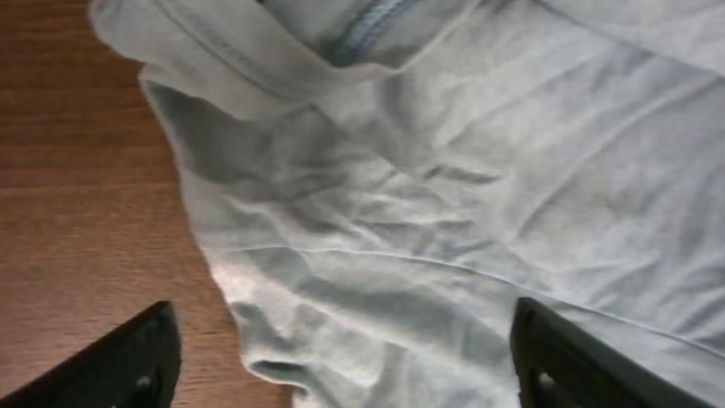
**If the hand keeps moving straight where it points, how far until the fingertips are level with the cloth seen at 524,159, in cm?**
Approx. 5.9 cm.

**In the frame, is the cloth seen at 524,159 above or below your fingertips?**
In the frame, the cloth seen at 524,159 is above the fingertips.

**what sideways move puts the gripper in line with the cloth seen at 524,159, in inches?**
Just about 2.3 in to the right.

